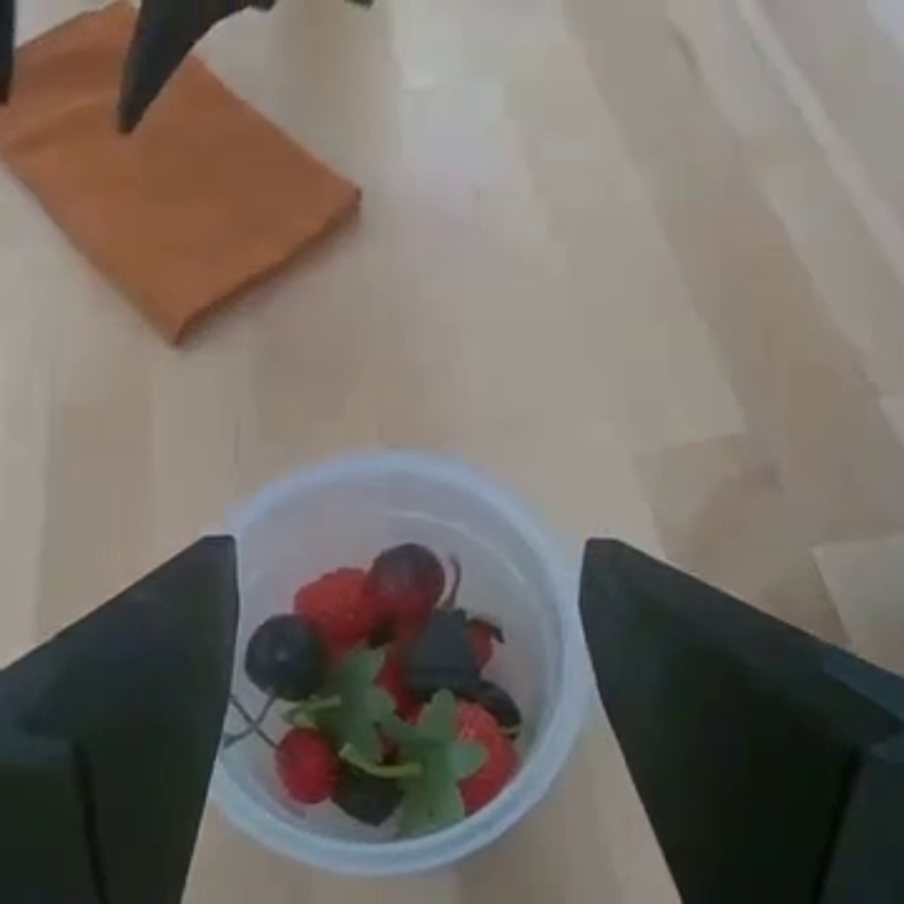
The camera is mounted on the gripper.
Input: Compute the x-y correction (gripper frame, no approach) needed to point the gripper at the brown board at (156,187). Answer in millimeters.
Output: Shift 106 mm to the left and 34 mm up.
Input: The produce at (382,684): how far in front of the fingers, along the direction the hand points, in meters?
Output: About 0.101 m.
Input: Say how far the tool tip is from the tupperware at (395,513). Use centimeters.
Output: Something like 12.7 cm.
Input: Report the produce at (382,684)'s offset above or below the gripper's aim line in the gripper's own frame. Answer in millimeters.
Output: The up/down offset of the produce at (382,684) from the tool axis, in the end effector's frame, is 91 mm down.
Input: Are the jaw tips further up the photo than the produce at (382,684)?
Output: Yes.
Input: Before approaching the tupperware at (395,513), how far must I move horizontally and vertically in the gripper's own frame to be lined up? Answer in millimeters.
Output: To line the gripper up with the tupperware at (395,513) in its own frame, it should move 4 mm to the right and 45 mm down.
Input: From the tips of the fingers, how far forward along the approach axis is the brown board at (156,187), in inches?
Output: 13.1 in more.
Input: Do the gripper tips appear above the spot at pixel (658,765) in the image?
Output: Yes.
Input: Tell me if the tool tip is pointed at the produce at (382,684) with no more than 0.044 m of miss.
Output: no
